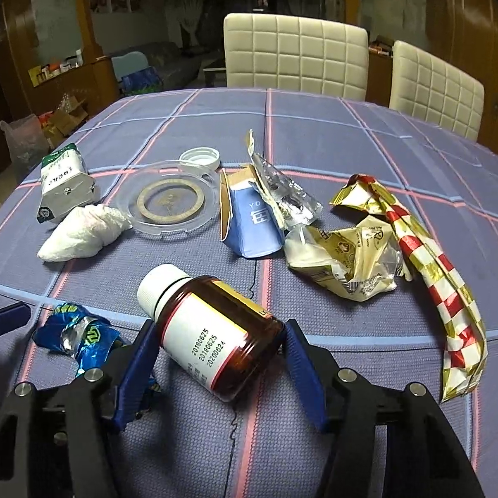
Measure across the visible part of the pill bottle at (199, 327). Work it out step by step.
Actual size ≈ 4.1 cm
Edges: (172, 359), (233, 288)
Size in pixels = √((233 - 172)² + (359 - 288)²) = 94 px
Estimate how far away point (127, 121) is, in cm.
37.0
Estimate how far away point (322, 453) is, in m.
0.094
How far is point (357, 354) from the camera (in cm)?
12.4
